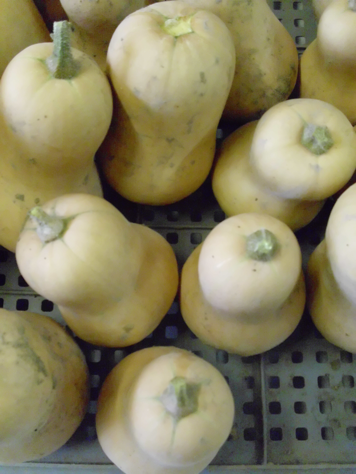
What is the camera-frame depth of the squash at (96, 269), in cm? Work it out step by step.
Opposite edges: (24, 224), (166, 312)
True size parallel to the image plane ≈ 13.0 cm
Apparent size = √((166 − 24)² + (312 − 224)²) = 167 px
Focal length ≈ 480 px
Distance = focal length × true size ÷ apparent size = 480 × 13.0 ÷ 167 = 37.4 cm
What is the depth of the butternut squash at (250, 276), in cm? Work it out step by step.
Opposite edges: (244, 213), (244, 356)
True size parallel to the image plane ≈ 11.2 cm
Apparent size = 356 − 213 = 143 px
Distance = focal length × true size ÷ apparent size = 480 × 11.2 ÷ 143 = 37.6 cm
